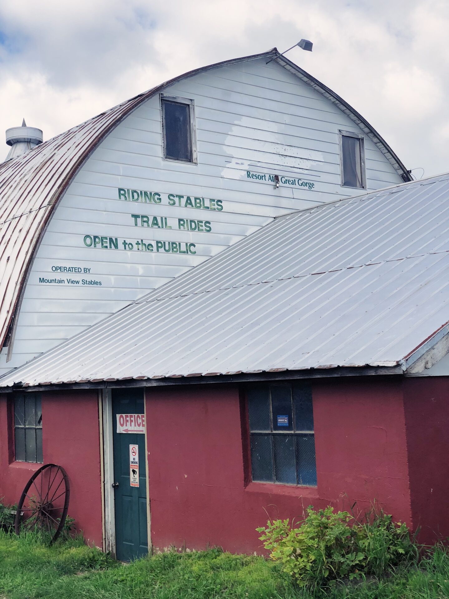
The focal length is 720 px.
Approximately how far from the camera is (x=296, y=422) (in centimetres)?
812

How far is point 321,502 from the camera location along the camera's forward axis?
24.8 ft

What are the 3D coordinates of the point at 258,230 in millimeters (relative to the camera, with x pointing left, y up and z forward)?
(-790, 1577, 16469)

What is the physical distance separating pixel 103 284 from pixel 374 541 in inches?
360

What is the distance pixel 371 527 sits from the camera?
265 inches

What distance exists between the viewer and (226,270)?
533 inches

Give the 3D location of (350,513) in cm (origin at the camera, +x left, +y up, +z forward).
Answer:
(-126, -214, 718)

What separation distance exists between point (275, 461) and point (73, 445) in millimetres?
4496

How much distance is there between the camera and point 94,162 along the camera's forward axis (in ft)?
47.5

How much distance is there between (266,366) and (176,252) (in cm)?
776

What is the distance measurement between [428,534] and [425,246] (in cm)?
405

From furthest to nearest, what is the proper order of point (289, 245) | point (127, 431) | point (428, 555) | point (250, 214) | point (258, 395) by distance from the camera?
point (250, 214) > point (289, 245) > point (127, 431) > point (258, 395) > point (428, 555)

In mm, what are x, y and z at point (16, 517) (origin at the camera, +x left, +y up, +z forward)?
(3407, -3554, 11734)

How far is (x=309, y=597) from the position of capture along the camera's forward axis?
20.1 ft

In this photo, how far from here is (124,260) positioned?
48.5 ft

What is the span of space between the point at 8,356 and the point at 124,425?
3424 mm

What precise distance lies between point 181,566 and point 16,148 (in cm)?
1926

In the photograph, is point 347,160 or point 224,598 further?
point 347,160

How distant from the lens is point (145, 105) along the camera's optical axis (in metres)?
15.2

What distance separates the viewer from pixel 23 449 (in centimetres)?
1320

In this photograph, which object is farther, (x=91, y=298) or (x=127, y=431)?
(x=91, y=298)

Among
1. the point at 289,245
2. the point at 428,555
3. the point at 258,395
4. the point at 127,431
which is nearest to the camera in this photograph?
the point at 428,555

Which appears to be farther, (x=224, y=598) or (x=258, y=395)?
(x=258, y=395)
